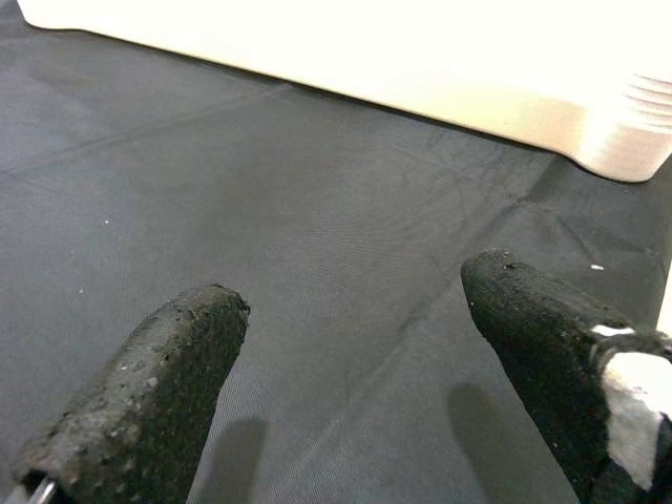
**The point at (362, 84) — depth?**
roughly 33.5 cm

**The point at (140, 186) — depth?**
roughly 23.0 cm

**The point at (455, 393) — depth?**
roughly 15.5 cm

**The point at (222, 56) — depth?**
roughly 36.4 cm

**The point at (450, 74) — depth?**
roughly 31.0 cm

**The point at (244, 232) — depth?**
roughly 20.9 cm

